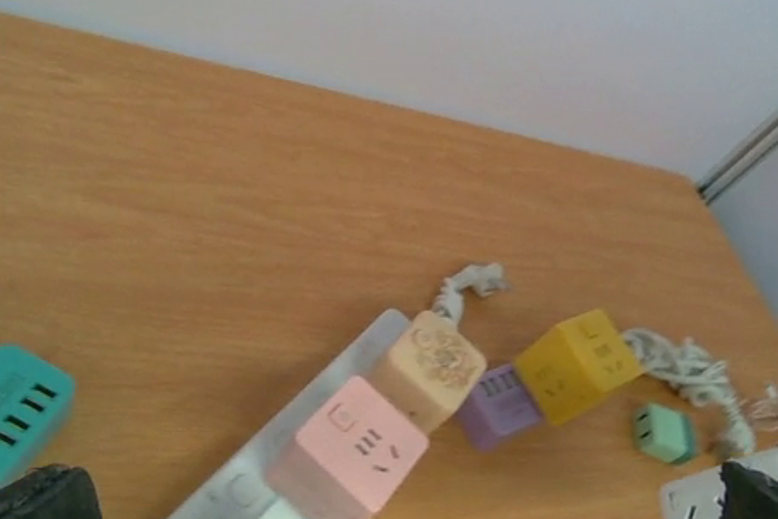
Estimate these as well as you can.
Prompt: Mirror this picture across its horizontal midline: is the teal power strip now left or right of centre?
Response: left

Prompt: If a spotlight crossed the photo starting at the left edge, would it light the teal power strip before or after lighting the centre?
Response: before

